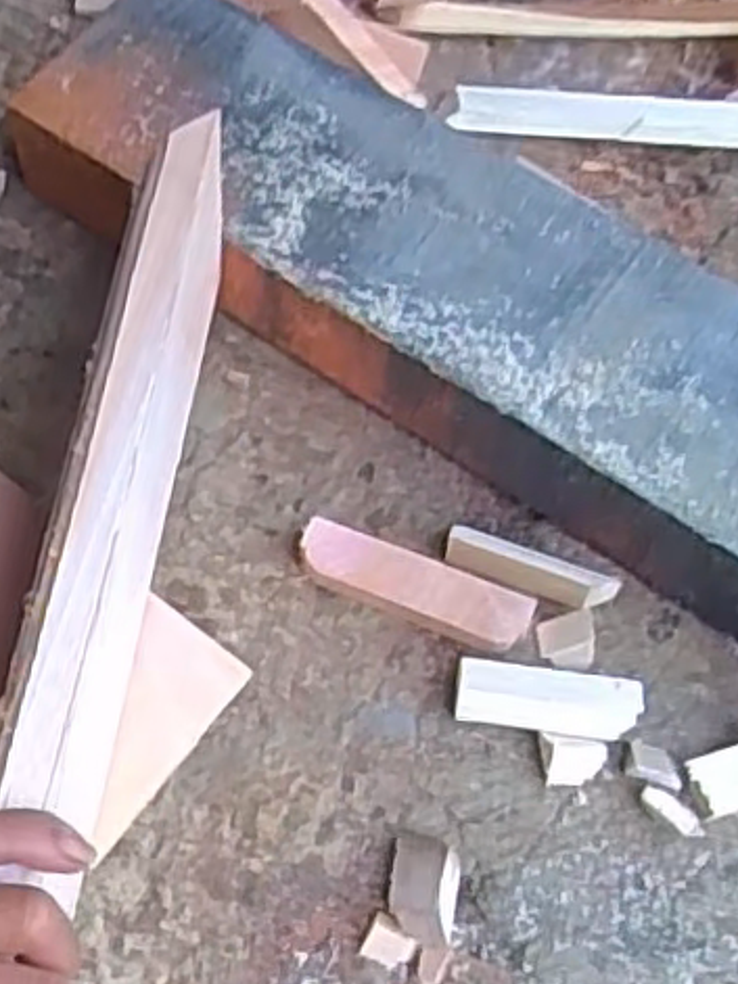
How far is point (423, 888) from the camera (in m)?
0.50
